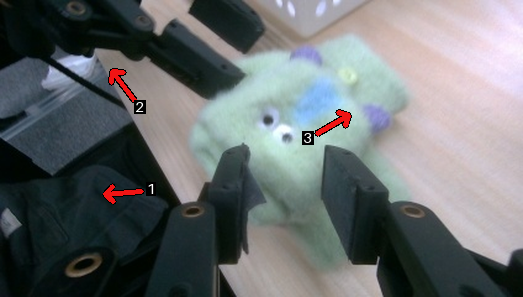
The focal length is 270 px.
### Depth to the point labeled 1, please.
About 10.4 inches.

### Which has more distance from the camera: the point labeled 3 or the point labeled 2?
Farther: the point labeled 2

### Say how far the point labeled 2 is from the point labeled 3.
Straight line: 8.2 inches.

